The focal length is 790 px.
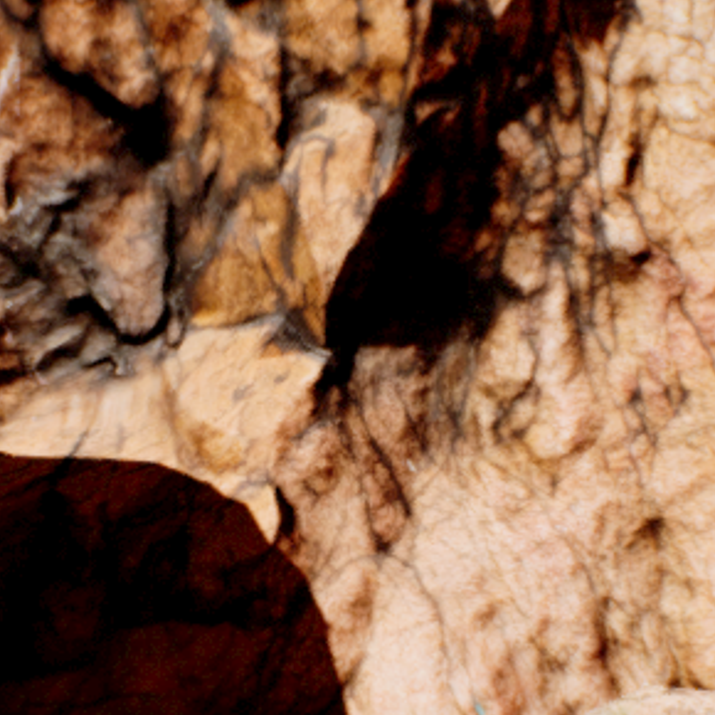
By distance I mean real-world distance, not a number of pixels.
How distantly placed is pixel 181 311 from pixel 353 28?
5.21m

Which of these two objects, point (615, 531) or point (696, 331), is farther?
point (696, 331)

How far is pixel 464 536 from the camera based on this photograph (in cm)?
1182

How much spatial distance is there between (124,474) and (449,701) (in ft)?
19.4

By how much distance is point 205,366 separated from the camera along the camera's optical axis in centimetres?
1311

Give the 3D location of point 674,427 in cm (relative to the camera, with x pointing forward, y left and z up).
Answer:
(1278, -502, -121)

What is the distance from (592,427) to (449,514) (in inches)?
105

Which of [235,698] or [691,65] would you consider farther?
[691,65]

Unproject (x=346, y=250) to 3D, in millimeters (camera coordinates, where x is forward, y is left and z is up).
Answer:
(12670, 191, 1509)

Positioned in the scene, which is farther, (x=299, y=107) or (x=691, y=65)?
(x=691, y=65)

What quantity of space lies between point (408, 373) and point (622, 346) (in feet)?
11.4

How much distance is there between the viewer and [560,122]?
13525 millimetres

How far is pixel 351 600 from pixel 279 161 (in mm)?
6772

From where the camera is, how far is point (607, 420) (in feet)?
42.0

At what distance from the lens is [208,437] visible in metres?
12.1

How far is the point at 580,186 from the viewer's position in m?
13.8

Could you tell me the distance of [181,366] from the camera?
44.3 feet

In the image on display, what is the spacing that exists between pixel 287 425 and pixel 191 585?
2.84 metres

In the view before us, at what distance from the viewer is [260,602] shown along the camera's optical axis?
979cm

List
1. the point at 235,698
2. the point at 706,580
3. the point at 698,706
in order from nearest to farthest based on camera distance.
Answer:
the point at 698,706 < the point at 235,698 < the point at 706,580

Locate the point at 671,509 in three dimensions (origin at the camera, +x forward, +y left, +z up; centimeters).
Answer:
(1223, -488, -242)

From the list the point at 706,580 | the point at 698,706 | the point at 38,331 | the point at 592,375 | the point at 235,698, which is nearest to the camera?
the point at 698,706

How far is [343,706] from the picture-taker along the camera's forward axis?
932 centimetres
